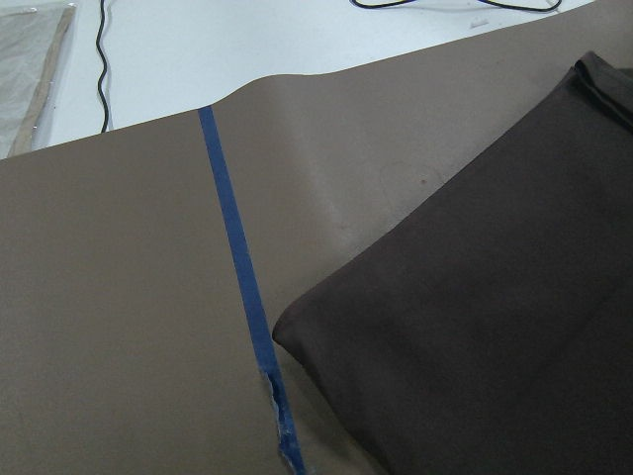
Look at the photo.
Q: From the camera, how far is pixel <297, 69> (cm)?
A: around 50.4 cm
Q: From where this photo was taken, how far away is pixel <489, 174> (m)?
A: around 0.285 m
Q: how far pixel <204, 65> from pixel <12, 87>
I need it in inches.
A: around 8.4 in
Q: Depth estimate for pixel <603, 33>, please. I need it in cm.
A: around 34.8 cm
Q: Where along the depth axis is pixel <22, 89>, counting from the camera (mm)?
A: around 505 mm
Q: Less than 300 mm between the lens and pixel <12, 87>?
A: no
